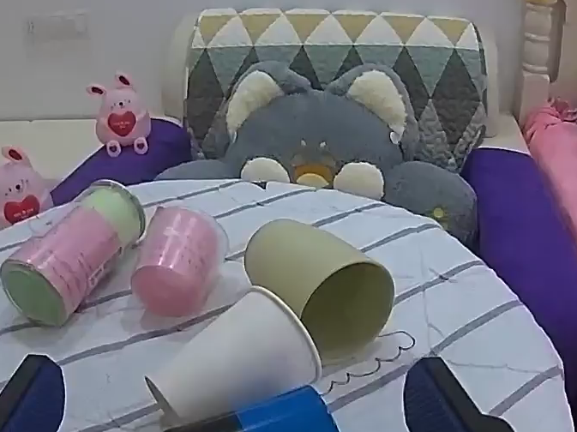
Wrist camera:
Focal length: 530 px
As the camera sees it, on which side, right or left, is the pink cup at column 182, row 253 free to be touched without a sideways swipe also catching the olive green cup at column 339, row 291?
left
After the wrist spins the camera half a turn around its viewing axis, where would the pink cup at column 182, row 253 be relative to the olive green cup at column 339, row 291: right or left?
right
